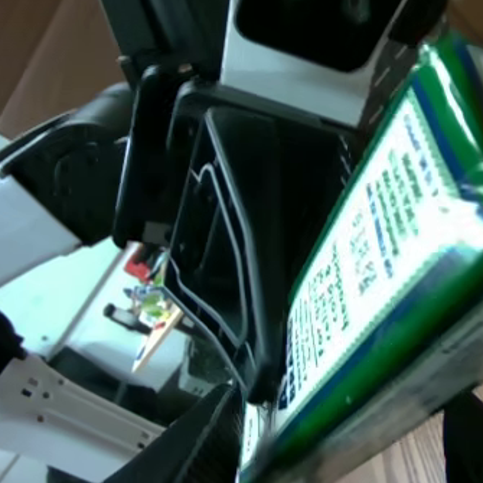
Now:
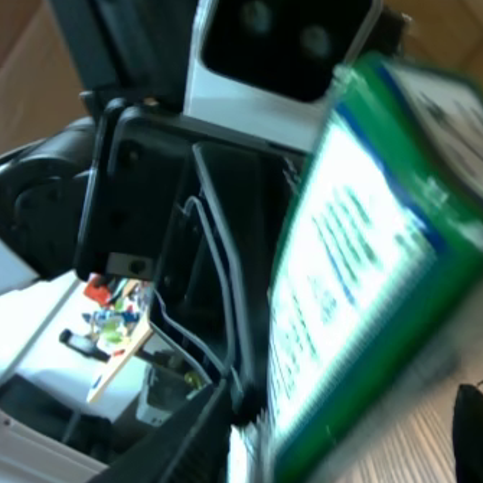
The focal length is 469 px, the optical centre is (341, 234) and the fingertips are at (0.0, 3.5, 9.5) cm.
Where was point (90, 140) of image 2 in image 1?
[125, 107]
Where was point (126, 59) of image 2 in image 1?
[163, 23]
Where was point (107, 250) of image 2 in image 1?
[143, 218]
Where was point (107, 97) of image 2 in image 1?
[144, 63]
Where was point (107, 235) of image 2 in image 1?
[143, 203]
